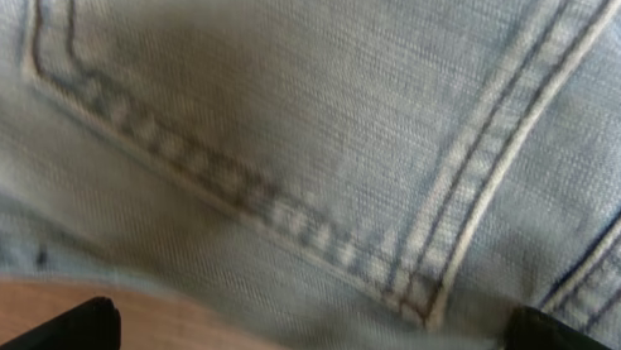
Give the depth of the surface at [43, 167] relative to the camera.
Answer:
Looking through the camera, the surface at [43, 167] is about 0.094 meters away.
How far away does the surface at [72, 327] sit from the point where this was shot?
Answer:
Relative to the camera, the surface at [72, 327] sits at a depth of 0.079 meters.
What's the depth to the surface at [496, 324]?
Answer:
The camera sees the surface at [496, 324] at a depth of 0.093 meters.
